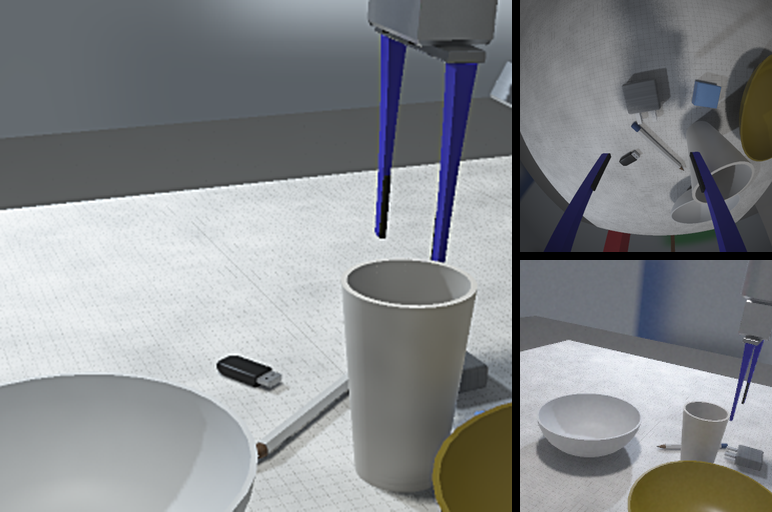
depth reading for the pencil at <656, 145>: 19 centimetres
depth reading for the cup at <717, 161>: 8 centimetres
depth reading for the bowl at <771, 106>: 13 centimetres
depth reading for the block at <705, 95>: 14 centimetres
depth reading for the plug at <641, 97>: 15 centimetres
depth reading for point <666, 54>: 14 centimetres
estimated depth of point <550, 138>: 23 centimetres
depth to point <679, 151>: 20 centimetres
